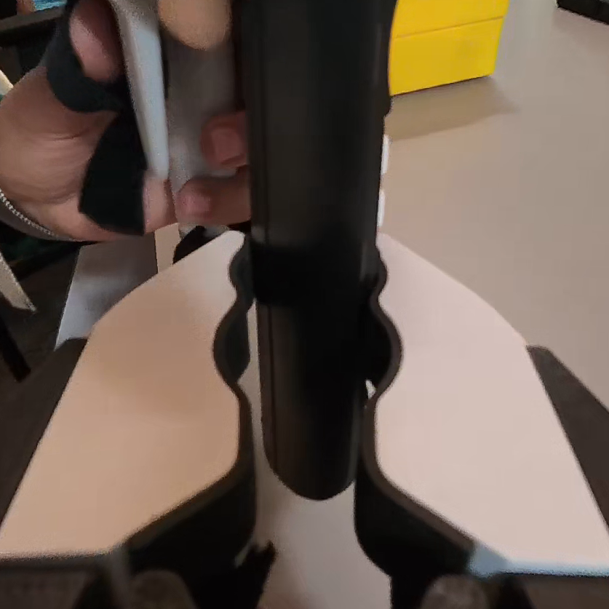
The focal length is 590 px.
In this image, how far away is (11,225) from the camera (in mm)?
259

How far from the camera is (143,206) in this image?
0.196m

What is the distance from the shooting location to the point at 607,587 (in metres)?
0.064

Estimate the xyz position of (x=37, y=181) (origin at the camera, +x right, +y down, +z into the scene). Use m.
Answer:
(-0.099, -0.047, 0.216)

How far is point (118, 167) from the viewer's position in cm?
18.3

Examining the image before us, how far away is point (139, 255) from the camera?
38.2 centimetres

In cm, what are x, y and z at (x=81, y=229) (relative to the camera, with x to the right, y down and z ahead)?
(-9.0, -3.2, 23.4)

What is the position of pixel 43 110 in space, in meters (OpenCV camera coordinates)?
(-0.086, -0.065, 0.189)

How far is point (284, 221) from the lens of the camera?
10.6 centimetres

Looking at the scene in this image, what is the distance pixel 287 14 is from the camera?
8.6 cm

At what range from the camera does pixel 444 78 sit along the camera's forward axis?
49.5cm

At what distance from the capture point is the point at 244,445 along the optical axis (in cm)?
7.8
